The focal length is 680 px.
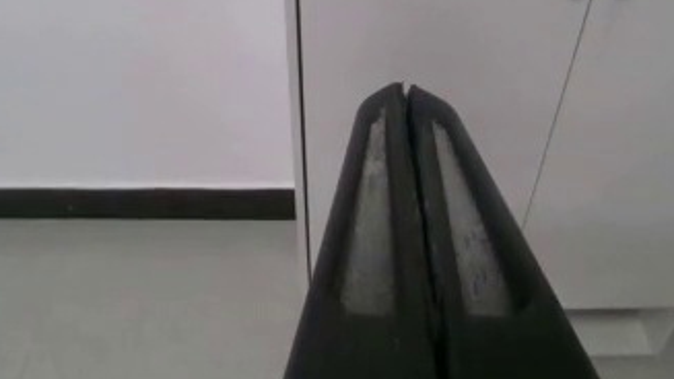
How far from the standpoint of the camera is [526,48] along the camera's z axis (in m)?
0.581

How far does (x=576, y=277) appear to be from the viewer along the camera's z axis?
85.9 cm

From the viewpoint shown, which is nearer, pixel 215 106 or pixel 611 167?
pixel 611 167

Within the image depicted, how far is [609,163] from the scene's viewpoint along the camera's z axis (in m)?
0.698

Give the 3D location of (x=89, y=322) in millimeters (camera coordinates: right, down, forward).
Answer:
(-372, 198, 1044)

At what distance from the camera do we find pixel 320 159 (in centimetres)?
66.5

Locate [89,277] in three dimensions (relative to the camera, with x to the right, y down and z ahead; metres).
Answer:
(-0.391, 0.137, 1.092)

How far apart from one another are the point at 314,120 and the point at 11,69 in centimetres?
54.5

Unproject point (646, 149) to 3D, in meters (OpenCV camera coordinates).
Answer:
(0.316, -0.042, 0.683)

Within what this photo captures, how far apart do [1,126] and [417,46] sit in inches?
28.79

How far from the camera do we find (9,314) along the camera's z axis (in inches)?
41.41

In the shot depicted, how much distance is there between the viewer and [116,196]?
112.2cm

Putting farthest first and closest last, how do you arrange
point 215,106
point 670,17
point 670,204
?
1. point 215,106
2. point 670,204
3. point 670,17

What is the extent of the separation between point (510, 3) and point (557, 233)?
1.115ft

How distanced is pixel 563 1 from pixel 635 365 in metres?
0.675

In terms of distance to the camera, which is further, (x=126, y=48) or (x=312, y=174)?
(x=126, y=48)

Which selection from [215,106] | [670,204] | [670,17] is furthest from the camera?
[215,106]

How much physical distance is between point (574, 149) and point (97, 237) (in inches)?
31.26

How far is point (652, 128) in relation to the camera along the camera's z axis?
0.663 metres

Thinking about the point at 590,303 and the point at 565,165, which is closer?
the point at 565,165

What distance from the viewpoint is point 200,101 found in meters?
0.985

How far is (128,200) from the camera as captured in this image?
3.708 feet

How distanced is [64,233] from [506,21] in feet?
2.824
